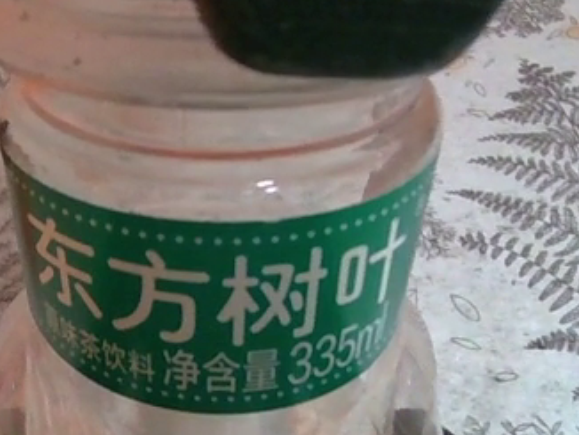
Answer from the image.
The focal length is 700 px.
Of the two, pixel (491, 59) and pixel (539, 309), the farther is pixel (491, 59).
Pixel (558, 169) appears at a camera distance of 26.6 cm.
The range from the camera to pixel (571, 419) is 20.6 cm.
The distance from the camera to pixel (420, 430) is 8.5 cm.
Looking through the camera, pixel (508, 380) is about 21.6 cm away.
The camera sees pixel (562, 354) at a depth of 21.9 cm.
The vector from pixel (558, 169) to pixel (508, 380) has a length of 8.9 cm.
